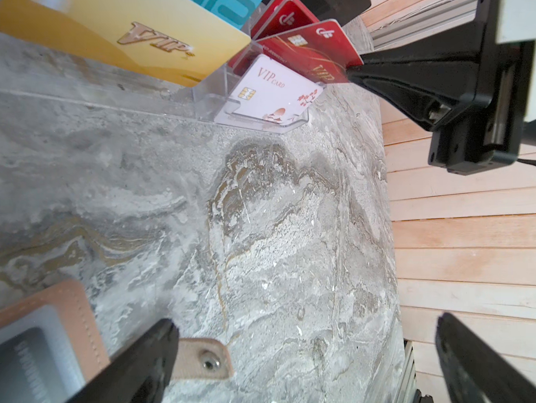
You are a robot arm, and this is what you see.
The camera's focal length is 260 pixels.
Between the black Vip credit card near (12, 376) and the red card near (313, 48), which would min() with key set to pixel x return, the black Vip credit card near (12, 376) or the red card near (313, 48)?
the black Vip credit card
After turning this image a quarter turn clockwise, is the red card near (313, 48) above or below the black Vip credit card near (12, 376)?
below
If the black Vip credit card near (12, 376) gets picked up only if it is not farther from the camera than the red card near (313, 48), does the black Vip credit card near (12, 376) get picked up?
yes
